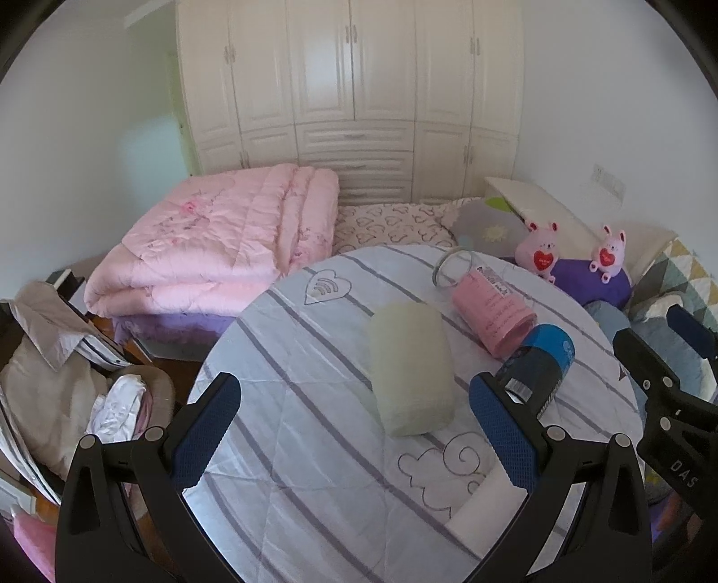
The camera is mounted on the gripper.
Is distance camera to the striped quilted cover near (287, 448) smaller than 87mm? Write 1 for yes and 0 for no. 0
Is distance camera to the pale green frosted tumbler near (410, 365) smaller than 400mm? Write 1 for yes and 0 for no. 1
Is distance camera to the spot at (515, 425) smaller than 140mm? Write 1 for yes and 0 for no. 1
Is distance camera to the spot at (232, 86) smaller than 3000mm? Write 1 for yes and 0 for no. 1
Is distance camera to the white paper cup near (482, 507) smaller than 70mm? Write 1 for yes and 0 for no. 0
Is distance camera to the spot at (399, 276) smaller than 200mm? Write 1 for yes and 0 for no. 0
